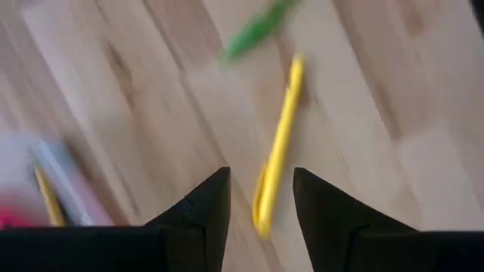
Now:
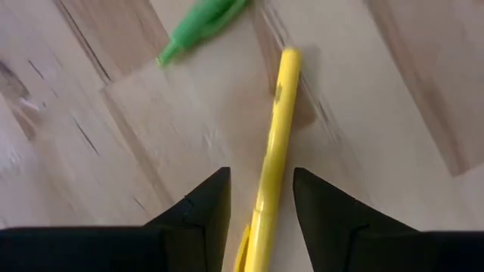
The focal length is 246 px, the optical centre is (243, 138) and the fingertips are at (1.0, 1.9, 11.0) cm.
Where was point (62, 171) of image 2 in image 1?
[150, 127]
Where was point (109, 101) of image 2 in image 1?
[184, 84]
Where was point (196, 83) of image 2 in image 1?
[239, 76]
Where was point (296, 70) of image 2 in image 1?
[301, 74]
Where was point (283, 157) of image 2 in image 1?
[289, 135]
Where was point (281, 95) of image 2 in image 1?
[291, 92]
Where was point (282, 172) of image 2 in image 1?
[288, 145]
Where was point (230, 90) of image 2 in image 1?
[259, 82]
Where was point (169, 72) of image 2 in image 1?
[224, 69]
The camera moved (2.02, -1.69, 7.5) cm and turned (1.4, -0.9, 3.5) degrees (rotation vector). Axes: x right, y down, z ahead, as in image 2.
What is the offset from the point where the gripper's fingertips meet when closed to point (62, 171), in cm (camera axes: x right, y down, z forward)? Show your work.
Match in image 1: (150, 127)
Lens distortion: small
Without the rotation = (150, 127) rotated by (-1.4, 0.9, -3.5) degrees = (154, 139)
Parallax in x = 154 - 62 = 92 px
Pixels from centre = 154 - 243 = -89 px
Depth = (focal length * move right - pixels from centre * move ahead) / parallax = (246 * 2.02 - (-89) * 7.5) / 92 = (496.92 - (-667.5)) / 92 = 1164.42 / 92 = 12.7 cm
Right of the camera = (x - centre x) * depth / focal length = (62 - 243) * 12.7 / 246 = -9.3 cm
Down from the camera = (y - centre y) * depth / focal length = (171 - 138) * 12.7 / 246 = 1.7 cm
From the fingertips = (right, down, depth) - fingertips = (-9.3, 1.7, 12.7) - (1.0, 1.9, 11.0) = (-10.3, -0.2, 1.7) cm
If I closed now, would that point be between the fingertips? no
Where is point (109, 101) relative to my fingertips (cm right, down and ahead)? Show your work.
Match in image 1: (184, 84)
Lens distortion: small
Without the rotation = (184, 84) rotated by (-1.4, 0.9, -3.5) degrees = (185, 94)
Parallax in x = 185 - 109 = 76 px
Pixels from centre = 185 - 243 = -58 px
Depth = (focal length * move right - pixels from centre * move ahead) / parallax = (246 * 2.02 - (-58) * 7.5) / 76 = (496.92 - (-435)) / 76 = 931.92 / 76 = 12.3 cm
Right of the camera = (x - centre x) * depth / focal length = (109 - 243) * 12.3 / 246 = -6.7 cm
Down from the camera = (y - centre y) * depth / focal length = (101 - 138) * 12.3 / 246 = -1.9 cm
From the fingertips = (right, down, depth) - fingertips = (-6.7, -1.9, 12.3) - (1.0, 1.9, 11.0) = (-7.7, -3.8, 1.3) cm
If I closed now, would that point be between the fingertips? no
